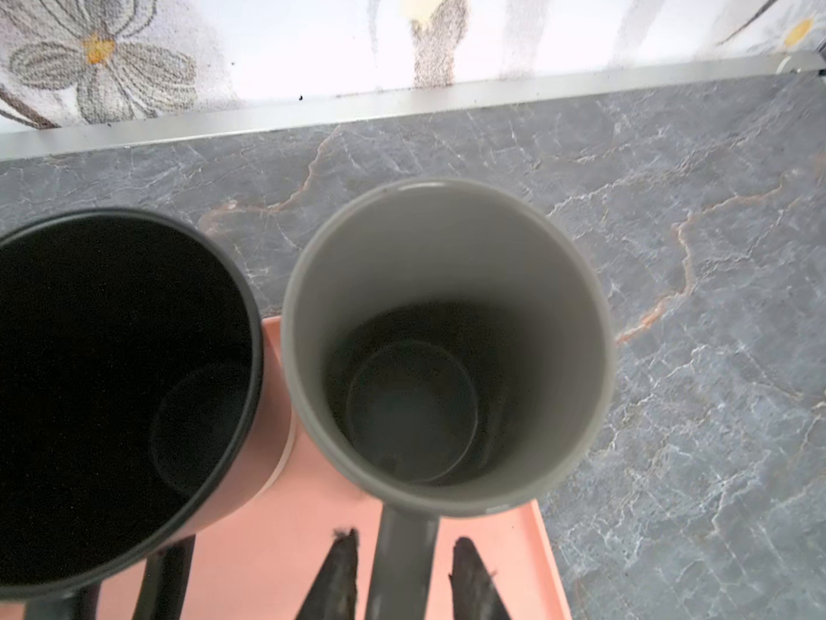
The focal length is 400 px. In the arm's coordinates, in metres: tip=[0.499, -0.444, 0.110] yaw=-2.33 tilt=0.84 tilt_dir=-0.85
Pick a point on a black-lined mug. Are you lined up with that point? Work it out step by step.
Black-lined mug: pixel (60, 396)
Spot straight below the gripper: (403, 558)
Offset right in the picture ≈ -0.108 m
Offset up in the picture ≈ 0.042 m
Picture right, in the arm's axes = (cos(yaw), sin(yaw)) = (cos(-2.33), sin(-2.33)) = (-0.688, -0.725)
Picture up, in the arm's axes = (-sin(yaw), cos(yaw)) = (0.725, -0.688)
Move = offset right * picture right + offset up * picture up = -0.108 * (-0.688, -0.725) + 0.042 * (0.725, -0.688) = (0.105, 0.049) m
Goal = tip + move = (0.499, -0.444) + (0.105, 0.049) = (0.604, -0.395) m
Distance to move = sqrt(0.105^2 + 0.049^2) = 0.116 m
Lined up (within 0.02 m)? 0.116 >= 0.02, so no
